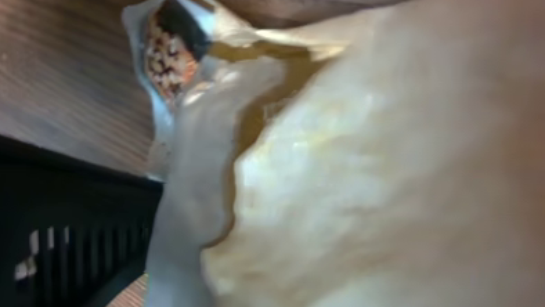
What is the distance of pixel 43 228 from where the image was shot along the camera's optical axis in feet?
0.363

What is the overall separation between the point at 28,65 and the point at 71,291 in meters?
0.133

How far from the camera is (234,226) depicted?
14.0 cm

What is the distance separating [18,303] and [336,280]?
8.9 cm

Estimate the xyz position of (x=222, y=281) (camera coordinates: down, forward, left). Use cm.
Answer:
(4.0, 14.0, 1.6)

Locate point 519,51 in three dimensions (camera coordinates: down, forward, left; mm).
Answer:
(-23, 111, -56)

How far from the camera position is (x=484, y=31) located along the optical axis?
4.44 inches

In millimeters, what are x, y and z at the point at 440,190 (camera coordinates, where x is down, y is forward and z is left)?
(10, 123, -43)

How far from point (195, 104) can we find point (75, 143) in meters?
0.095

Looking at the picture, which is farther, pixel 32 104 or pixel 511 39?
pixel 32 104

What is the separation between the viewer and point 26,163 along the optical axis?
0.378 ft

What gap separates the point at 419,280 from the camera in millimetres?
127

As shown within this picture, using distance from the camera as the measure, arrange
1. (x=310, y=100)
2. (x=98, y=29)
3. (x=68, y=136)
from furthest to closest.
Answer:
(x=68, y=136) → (x=98, y=29) → (x=310, y=100)

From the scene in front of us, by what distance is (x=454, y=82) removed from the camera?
0.118 meters

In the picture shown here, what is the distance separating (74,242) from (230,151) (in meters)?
0.053

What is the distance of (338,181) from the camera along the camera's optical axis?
0.134m

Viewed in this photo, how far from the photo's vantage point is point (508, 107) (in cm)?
11.5

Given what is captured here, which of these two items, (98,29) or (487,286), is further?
(98,29)

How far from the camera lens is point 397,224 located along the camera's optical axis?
12.9cm

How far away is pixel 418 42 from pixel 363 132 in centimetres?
2.7

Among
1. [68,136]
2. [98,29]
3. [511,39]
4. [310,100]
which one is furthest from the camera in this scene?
[68,136]

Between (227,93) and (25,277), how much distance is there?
7.7 centimetres
